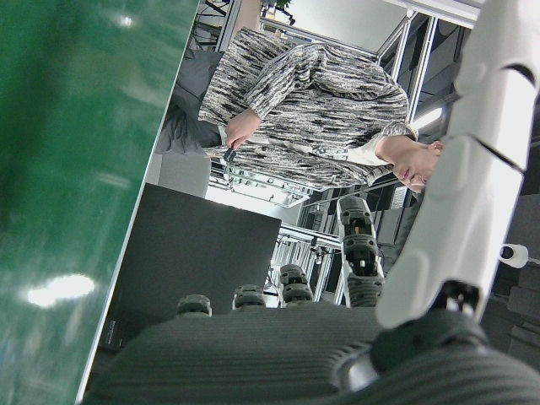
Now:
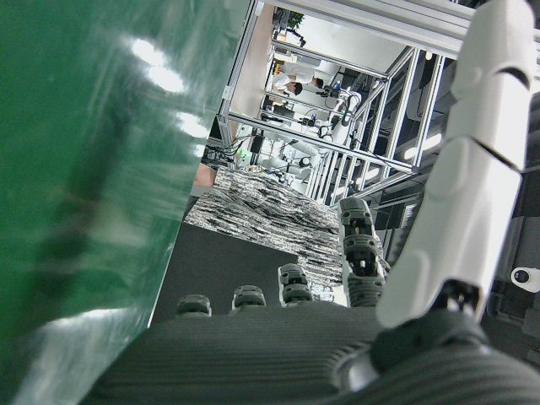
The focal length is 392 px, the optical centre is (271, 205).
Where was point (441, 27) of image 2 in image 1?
out of view
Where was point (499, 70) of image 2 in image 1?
moved
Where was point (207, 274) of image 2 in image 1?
[191, 239]
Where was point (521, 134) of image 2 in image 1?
on the gripper
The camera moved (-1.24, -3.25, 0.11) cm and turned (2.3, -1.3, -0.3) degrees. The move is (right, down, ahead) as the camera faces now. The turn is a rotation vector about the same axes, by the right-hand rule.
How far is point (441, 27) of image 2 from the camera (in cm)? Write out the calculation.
Match in image 1: out of view, so can't triangulate
Depth ≈ 51.6 cm
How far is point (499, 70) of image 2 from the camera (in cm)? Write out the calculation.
Match in image 1: it moved, so can't triangulate
Depth ≈ 8.2 cm
